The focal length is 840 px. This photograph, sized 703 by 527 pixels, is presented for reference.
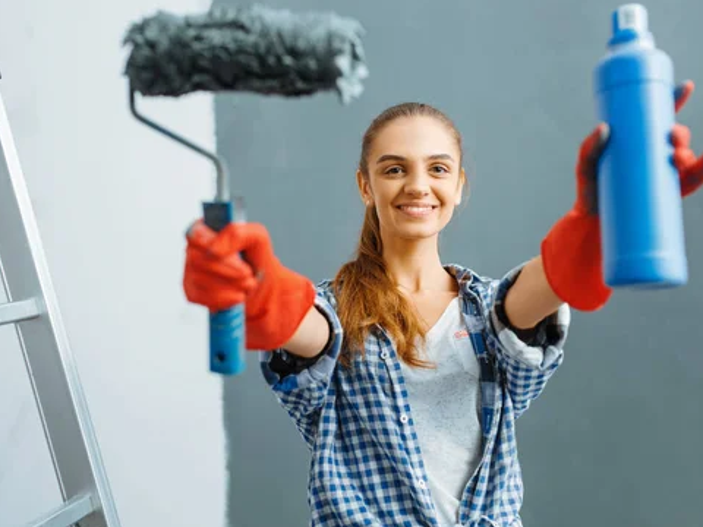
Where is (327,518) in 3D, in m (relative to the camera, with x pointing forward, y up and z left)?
(1.22, -0.37, 0.04)

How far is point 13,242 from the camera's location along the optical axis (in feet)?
4.20

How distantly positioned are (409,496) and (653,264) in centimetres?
54

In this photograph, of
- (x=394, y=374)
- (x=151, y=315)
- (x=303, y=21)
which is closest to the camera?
(x=303, y=21)

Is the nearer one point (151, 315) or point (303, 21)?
point (303, 21)

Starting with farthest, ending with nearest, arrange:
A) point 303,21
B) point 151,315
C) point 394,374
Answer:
point 151,315, point 394,374, point 303,21

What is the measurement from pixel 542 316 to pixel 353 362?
11.5 inches

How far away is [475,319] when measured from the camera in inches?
50.1

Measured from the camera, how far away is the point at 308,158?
1.94m

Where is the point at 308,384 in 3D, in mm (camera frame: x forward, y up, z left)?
(1150, -165, 59)

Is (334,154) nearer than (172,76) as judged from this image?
No

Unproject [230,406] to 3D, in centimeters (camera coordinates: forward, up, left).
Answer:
(193, -33, 28)

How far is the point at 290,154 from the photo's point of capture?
194 centimetres

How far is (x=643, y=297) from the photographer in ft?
6.21

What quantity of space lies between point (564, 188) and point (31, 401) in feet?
4.03

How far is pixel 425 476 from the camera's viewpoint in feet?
3.96

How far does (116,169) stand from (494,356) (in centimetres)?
97

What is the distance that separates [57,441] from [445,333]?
0.61m

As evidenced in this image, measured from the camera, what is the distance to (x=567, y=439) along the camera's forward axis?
1914 mm

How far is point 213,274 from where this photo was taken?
856mm

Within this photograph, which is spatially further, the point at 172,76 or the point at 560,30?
the point at 560,30

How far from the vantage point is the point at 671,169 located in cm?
88

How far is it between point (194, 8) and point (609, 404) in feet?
4.23
